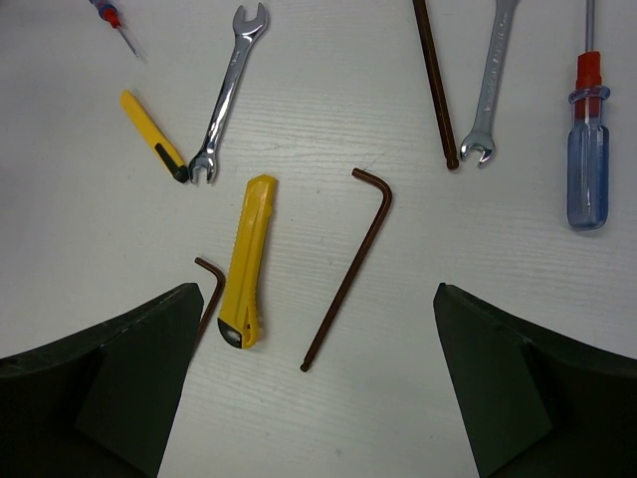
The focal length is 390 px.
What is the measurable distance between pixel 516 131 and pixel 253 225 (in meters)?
0.185

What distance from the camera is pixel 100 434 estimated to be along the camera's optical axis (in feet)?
0.273

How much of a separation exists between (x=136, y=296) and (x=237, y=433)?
0.450ft

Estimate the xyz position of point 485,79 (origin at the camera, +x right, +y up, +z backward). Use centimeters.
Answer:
(10.9, 10.2, -25.0)

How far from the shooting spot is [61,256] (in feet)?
1.158

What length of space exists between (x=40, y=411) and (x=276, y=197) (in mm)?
234

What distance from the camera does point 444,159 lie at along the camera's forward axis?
25.6cm

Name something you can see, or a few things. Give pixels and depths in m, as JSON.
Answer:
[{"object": "silver wrench", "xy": [229, 95], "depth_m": 0.308}, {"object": "dark hex key", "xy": [353, 268], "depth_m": 0.266}, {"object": "yellow knife", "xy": [249, 261], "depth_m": 0.283}]

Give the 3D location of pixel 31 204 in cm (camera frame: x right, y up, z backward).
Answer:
(-27.0, 3.1, -36.9)

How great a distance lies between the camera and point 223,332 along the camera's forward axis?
0.282 metres

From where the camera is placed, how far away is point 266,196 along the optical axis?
0.286 metres

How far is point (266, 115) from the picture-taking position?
0.299m

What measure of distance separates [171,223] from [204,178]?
4.6cm

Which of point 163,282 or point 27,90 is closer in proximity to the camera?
point 163,282

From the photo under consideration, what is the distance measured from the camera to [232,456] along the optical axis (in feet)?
0.947

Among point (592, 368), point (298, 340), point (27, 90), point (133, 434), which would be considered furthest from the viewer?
point (27, 90)

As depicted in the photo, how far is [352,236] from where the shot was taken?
27.2cm

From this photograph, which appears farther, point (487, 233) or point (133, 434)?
point (487, 233)
